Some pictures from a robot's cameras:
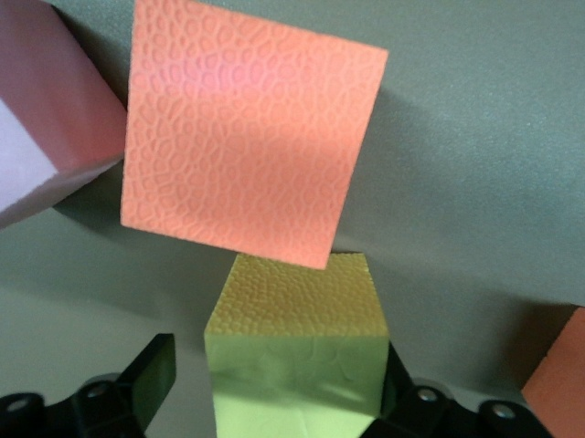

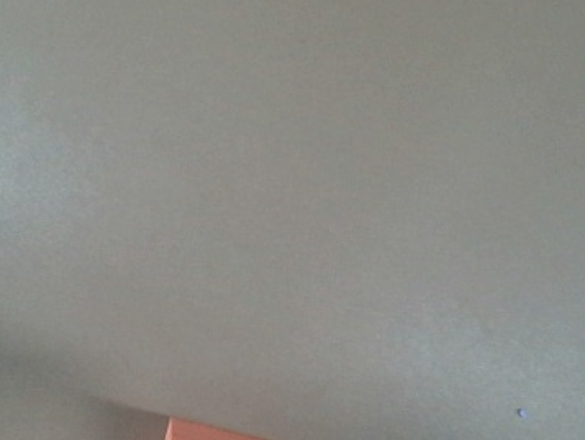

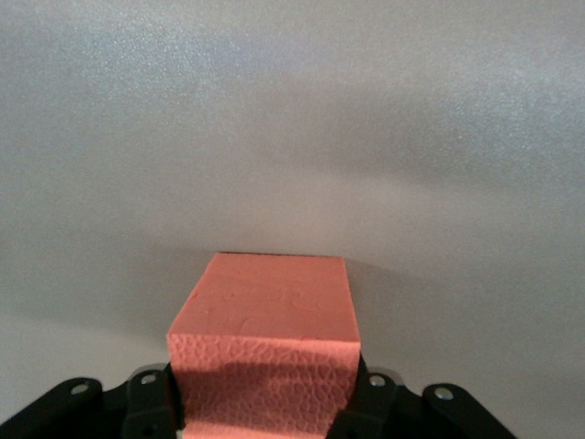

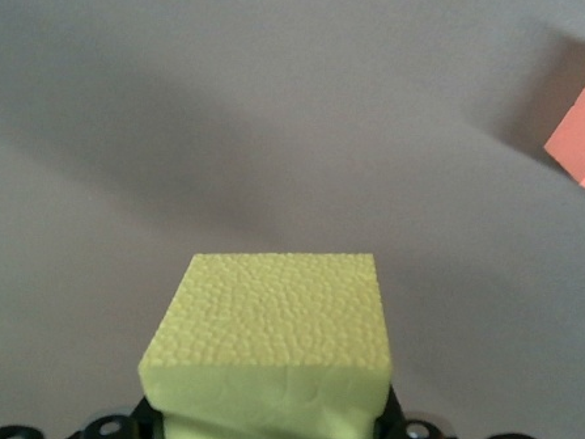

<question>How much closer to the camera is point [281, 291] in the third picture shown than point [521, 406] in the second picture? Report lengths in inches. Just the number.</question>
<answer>7.8</answer>
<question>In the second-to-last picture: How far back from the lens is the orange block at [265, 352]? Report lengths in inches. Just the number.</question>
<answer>4.3</answer>
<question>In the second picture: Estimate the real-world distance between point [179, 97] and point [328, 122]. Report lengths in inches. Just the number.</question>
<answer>3.0</answer>
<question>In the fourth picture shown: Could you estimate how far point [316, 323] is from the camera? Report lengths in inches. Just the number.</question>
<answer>5.2</answer>
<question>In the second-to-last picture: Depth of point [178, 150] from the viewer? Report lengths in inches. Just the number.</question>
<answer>6.0</answer>
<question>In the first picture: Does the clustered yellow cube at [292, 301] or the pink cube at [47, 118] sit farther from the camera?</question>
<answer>clustered yellow cube</answer>
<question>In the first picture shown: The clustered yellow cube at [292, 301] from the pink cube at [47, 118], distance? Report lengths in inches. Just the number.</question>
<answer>3.8</answer>
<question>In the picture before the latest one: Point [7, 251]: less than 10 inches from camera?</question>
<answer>yes</answer>
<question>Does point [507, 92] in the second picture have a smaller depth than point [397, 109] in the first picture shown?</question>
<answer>no</answer>
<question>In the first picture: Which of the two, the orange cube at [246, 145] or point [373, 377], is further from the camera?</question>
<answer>point [373, 377]</answer>
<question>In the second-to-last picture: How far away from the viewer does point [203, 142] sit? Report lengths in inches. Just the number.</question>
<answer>6.0</answer>
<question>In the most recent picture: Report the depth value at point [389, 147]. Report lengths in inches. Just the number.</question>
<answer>11.2</answer>
